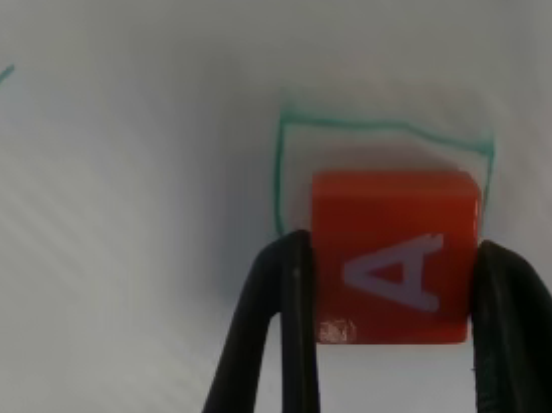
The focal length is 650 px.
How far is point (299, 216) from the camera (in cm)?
12.7
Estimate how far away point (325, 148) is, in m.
0.12
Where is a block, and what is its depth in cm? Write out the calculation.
Pixel: (395, 216)
Endpoints: (395, 172), (395, 343)
Apparent size = 343 - 172 = 171 px
Real size: about 3.1 cm
Depth = focal length * real size / apparent size = 650 * 3.1 / 171 = 11.8 cm
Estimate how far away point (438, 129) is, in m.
0.12
